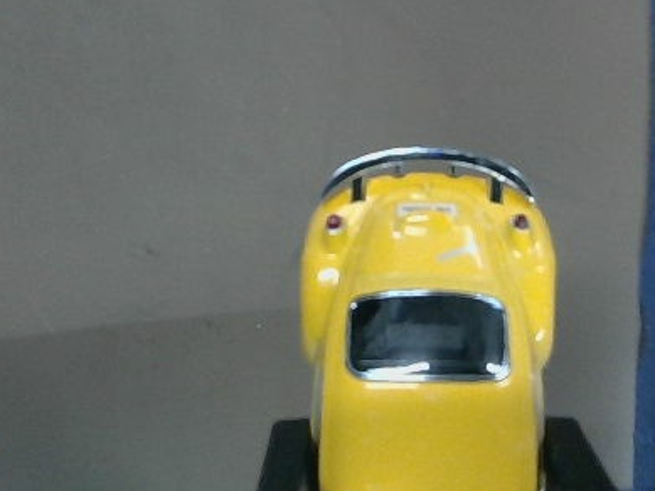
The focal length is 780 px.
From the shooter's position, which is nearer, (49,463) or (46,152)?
(46,152)

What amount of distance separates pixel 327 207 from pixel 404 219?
22mm

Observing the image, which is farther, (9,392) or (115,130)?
(9,392)

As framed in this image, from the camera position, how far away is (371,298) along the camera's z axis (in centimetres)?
14.4

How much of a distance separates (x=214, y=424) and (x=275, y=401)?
0.022 meters

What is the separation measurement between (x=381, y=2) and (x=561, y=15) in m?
0.059

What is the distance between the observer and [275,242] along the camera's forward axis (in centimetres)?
26.1

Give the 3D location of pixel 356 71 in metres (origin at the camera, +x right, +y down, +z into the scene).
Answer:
(0.009, -0.056, 0.247)

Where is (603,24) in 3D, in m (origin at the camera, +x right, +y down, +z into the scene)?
(0.090, -0.072, 0.247)

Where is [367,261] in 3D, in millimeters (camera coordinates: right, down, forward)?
(8, 3, 151)

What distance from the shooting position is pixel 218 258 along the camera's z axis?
0.261 meters

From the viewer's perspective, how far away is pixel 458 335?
0.455ft

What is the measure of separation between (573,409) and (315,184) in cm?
12.5

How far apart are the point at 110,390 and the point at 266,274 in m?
0.066

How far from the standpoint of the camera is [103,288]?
262 mm

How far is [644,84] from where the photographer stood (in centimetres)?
25.3

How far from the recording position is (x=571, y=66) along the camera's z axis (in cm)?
25.0

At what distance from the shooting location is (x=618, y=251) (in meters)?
0.269

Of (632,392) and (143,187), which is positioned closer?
(143,187)

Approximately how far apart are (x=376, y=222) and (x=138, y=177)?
0.118 m

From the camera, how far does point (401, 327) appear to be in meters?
0.141
